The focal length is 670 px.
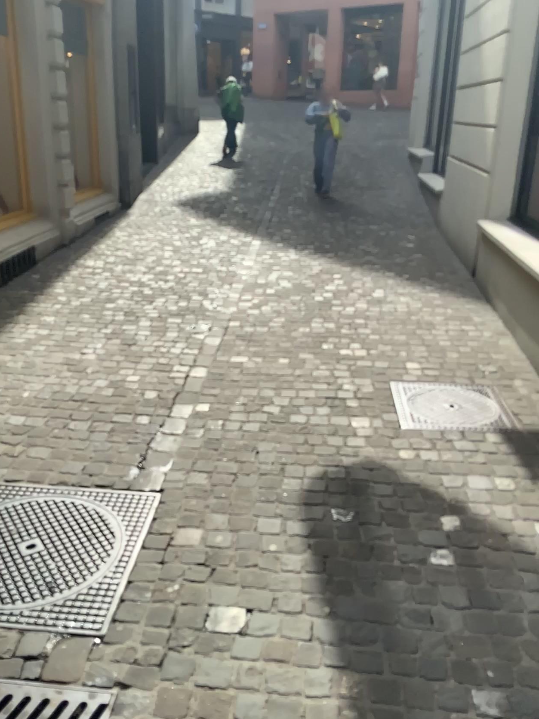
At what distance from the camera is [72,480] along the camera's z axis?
2966 mm

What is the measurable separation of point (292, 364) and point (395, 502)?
5.24ft

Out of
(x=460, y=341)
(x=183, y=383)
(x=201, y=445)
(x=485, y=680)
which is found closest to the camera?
(x=485, y=680)

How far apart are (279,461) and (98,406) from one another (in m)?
1.11

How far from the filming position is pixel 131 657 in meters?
2.04

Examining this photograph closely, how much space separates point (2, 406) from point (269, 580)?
76.4 inches

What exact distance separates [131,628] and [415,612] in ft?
3.01

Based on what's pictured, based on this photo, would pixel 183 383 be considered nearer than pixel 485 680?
No

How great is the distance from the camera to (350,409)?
3674 millimetres

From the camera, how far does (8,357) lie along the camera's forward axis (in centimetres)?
421

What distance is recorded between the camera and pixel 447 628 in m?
2.17

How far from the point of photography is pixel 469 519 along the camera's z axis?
2727 mm

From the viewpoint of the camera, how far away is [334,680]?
1.98m

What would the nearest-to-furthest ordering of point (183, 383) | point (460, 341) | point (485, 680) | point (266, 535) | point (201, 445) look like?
point (485, 680) < point (266, 535) < point (201, 445) < point (183, 383) < point (460, 341)

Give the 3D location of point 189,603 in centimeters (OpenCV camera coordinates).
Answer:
(-27, 81, 226)

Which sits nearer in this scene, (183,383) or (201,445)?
(201,445)

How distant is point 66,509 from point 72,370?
1462 mm

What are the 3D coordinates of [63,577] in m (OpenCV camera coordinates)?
(-0.73, 0.77, 2.40)

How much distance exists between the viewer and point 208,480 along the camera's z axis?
3.00 m

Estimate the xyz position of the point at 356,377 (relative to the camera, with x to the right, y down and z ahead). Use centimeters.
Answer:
(53, 11, 408)

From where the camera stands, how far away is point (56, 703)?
1901 mm

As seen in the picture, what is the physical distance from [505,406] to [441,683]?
2.01 m

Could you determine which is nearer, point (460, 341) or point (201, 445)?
point (201, 445)
